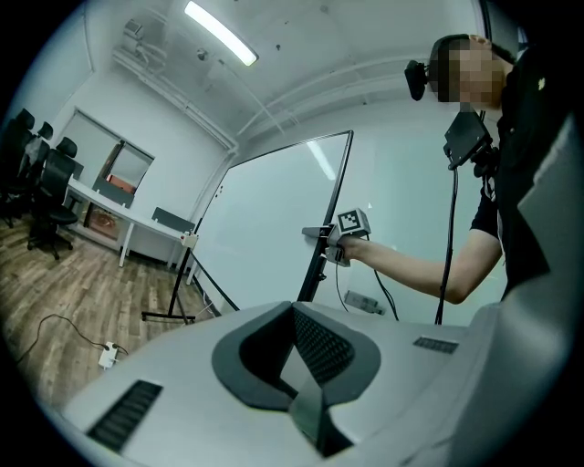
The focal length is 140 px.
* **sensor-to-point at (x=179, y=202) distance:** 7.1 ft
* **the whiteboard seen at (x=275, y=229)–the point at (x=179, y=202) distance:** 8.7 ft
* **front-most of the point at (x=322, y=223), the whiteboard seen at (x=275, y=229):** The point at (x=322, y=223)
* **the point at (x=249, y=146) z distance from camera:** 9.9 ft
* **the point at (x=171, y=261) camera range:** 7.0 ft
